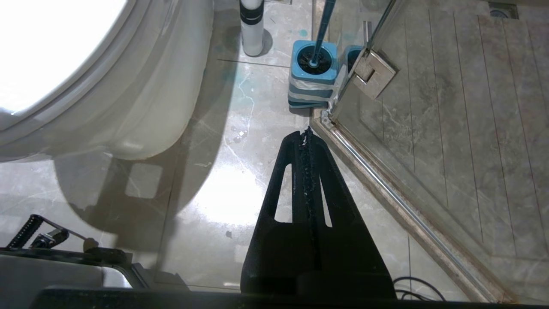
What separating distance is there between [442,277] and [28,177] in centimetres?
99.8

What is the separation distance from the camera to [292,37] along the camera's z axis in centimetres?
83.6

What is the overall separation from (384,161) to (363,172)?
0.053 metres

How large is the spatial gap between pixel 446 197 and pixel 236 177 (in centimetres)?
46.0

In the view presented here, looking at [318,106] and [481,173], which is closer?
[481,173]

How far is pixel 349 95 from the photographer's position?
578 mm

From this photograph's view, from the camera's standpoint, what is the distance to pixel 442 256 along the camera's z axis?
60.8 cm

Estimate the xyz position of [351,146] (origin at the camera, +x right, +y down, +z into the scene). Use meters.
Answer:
(0.175, -0.025, 0.667)

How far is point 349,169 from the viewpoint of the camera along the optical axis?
0.704 metres

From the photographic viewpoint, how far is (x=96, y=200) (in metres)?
0.654

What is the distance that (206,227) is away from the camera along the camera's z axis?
25.43 inches

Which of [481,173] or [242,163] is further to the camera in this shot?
[242,163]

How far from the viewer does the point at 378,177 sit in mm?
648

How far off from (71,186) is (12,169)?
149mm

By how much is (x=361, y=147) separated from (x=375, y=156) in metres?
0.038

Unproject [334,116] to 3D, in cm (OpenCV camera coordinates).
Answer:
(13.4, -9.5, 66.1)

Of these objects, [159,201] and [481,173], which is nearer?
[481,173]

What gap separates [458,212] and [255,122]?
1.648ft

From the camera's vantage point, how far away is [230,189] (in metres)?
0.677

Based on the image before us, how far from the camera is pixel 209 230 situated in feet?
2.113

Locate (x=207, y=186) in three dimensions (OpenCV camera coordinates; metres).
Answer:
(-0.172, 0.071, 0.678)
